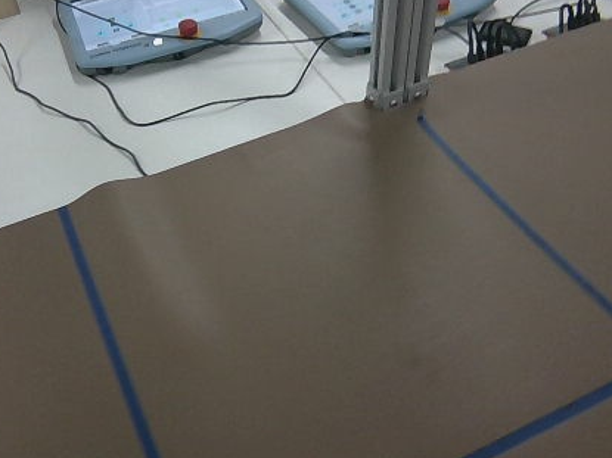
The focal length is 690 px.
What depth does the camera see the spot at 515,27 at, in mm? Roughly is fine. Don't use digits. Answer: one thousand seventeen millimetres
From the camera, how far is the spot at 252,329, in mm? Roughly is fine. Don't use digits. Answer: five hundred ninety-nine millimetres
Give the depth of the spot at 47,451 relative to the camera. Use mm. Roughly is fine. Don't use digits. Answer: five hundred thirty millimetres
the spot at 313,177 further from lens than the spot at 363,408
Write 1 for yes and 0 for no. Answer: 1
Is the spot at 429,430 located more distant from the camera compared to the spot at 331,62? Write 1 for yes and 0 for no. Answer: 0
